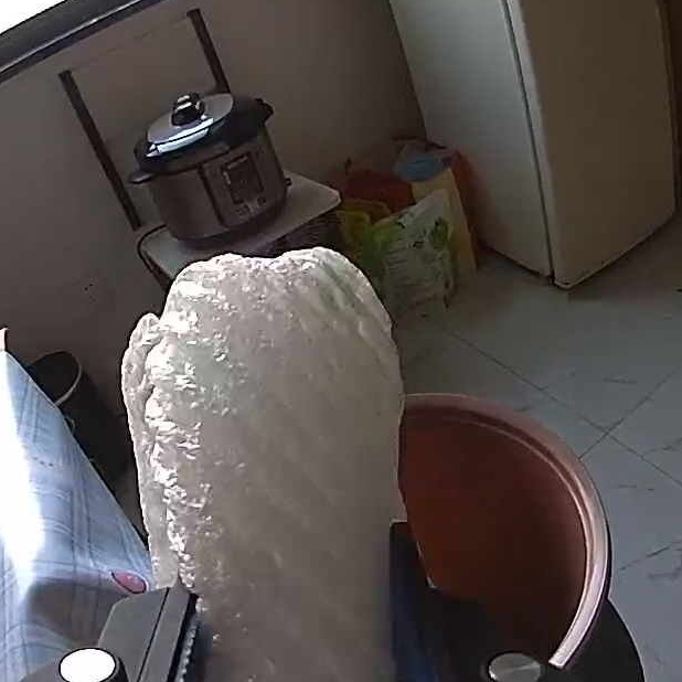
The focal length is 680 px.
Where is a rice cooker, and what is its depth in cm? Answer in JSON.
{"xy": [205, 162], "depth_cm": 121.8}
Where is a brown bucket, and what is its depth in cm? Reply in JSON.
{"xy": [507, 517], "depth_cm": 46.4}
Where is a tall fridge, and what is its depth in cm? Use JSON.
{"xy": [536, 57], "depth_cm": 119.0}
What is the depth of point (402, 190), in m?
1.606
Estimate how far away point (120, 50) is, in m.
1.397
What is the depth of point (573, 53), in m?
1.221
